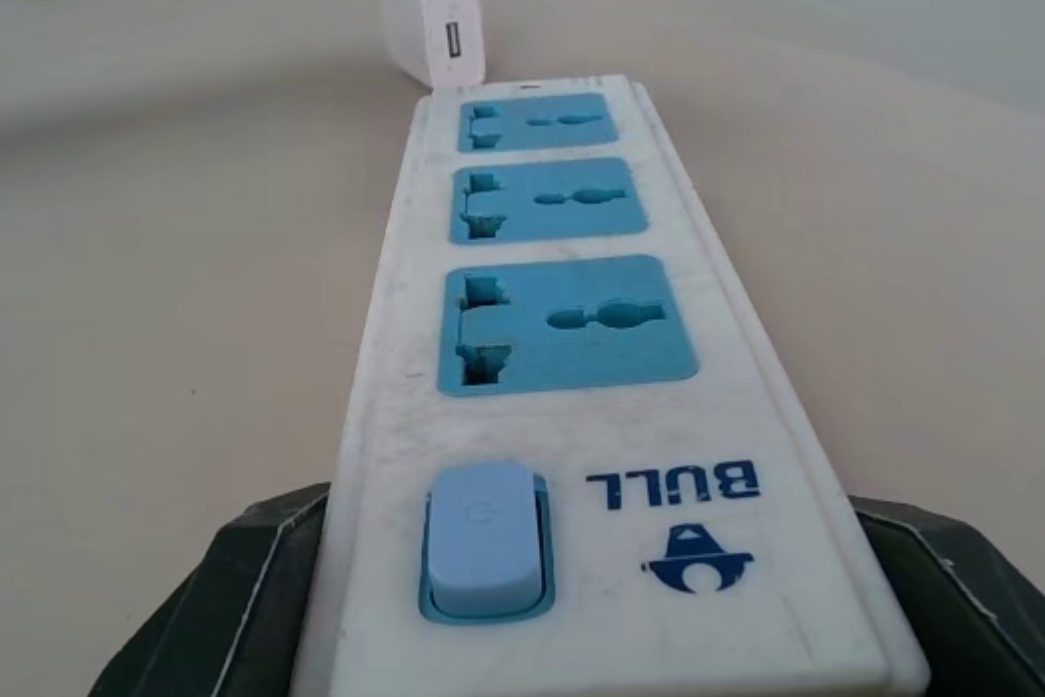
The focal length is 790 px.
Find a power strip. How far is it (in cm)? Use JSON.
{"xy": [608, 622], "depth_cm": 6.9}
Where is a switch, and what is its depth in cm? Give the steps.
Pixel: (482, 558)
Endpoints: (428, 544), (540, 537)
Apparent size = sqrt((540 - 428)**2 + (544 - 537)**2) = 112 px
True size ~ 1.0 cm
Distance = focal length * true size / apparent size = 790 * 1.0 / 112 = 7.1 cm
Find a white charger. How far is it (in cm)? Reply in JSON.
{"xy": [434, 38], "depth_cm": 25.7}
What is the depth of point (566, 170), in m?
0.153
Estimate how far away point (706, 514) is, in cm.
7.7
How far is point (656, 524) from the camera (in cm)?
7.7
